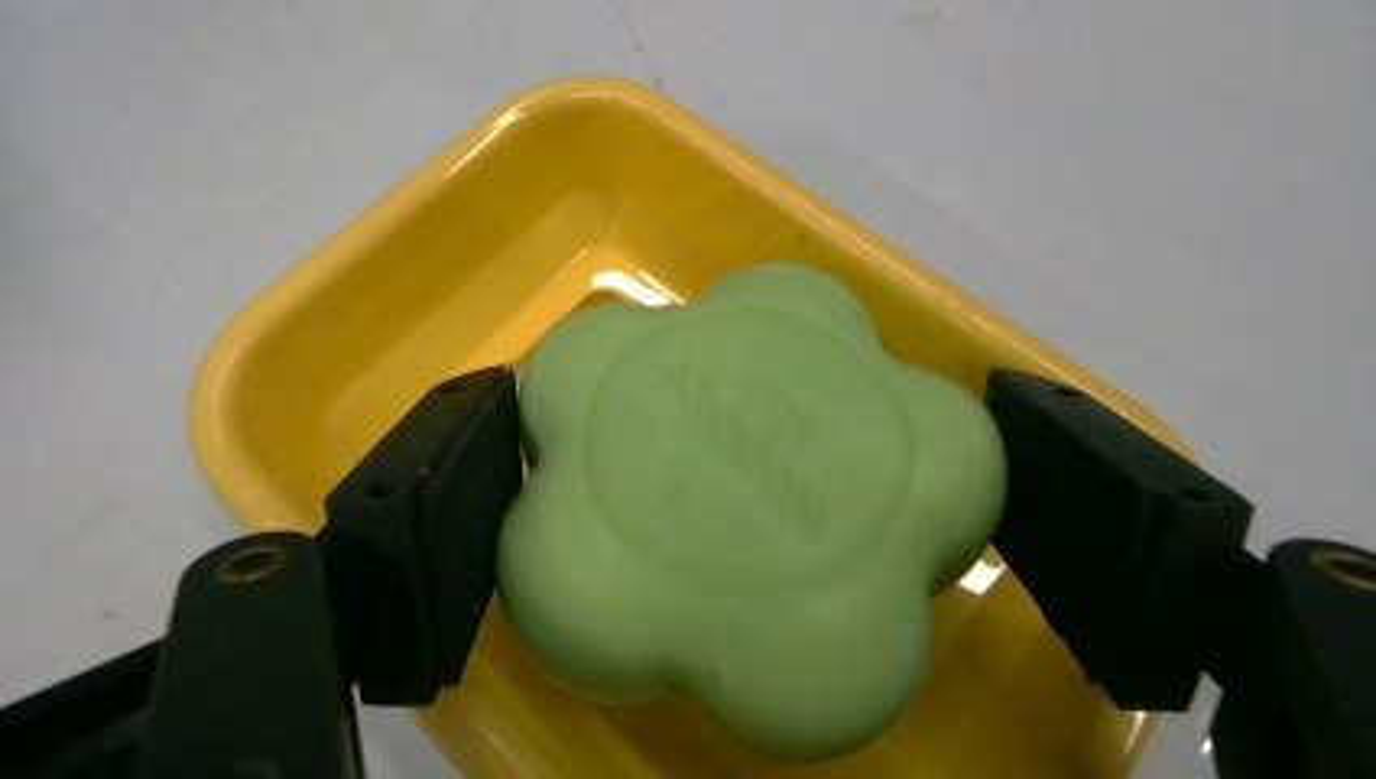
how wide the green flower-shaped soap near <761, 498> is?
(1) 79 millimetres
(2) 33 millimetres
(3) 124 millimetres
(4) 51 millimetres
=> (4) 51 millimetres
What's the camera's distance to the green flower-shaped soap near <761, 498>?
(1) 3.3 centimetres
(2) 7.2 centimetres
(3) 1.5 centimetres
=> (2) 7.2 centimetres
